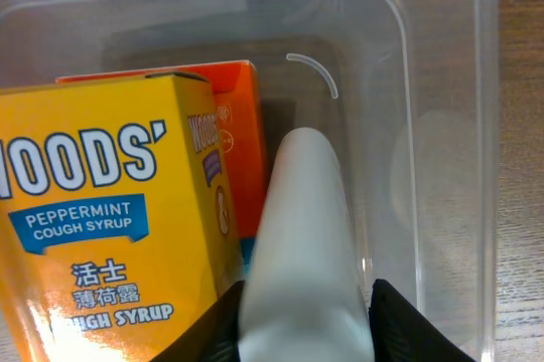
Question: For the container located at 377,66 to end up at the orange box located at 231,75, does it shift right or left? Answer in JSON.
Answer: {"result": "left"}

Question: Would the fingertips overshoot the level of the orange box located at 231,75 were the gripper moved 2.8 centimeters forward along its axis? Answer in JSON.
Answer: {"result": false}

